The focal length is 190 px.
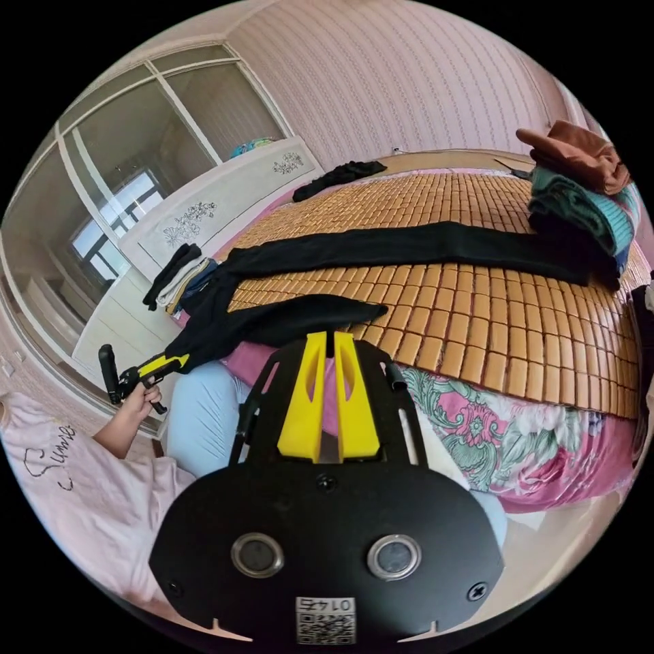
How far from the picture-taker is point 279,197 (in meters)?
1.485

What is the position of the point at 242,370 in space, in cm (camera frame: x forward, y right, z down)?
(40.4, -19.5, 8.2)

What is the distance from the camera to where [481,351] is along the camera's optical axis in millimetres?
188

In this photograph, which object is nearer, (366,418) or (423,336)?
(366,418)

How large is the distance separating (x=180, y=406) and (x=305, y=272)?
503 millimetres

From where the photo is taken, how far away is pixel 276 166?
4.518ft

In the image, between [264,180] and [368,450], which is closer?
[368,450]

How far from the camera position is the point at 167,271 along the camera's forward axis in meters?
0.721

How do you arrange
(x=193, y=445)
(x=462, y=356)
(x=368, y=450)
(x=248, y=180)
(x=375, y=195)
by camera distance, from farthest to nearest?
(x=248, y=180) > (x=375, y=195) > (x=193, y=445) > (x=462, y=356) > (x=368, y=450)

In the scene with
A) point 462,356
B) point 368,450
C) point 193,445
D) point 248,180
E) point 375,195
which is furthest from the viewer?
point 248,180

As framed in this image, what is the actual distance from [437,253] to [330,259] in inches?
9.15

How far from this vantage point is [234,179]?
116.2cm

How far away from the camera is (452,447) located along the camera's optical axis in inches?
6.32

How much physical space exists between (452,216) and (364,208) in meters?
0.331

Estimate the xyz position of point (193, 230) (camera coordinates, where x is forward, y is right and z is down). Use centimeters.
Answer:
(106.9, -98.3, -74.9)

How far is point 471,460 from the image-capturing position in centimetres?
14.4

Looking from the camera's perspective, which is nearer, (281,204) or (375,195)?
(375,195)

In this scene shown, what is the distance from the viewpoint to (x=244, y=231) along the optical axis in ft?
4.073

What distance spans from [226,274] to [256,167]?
1432 mm

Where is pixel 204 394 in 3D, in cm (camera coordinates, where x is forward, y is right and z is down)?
(44.5, -34.0, 16.4)

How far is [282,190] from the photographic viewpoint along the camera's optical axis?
58.87 inches

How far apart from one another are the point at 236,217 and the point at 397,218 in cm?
138.7

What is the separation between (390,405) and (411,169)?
122.2 cm
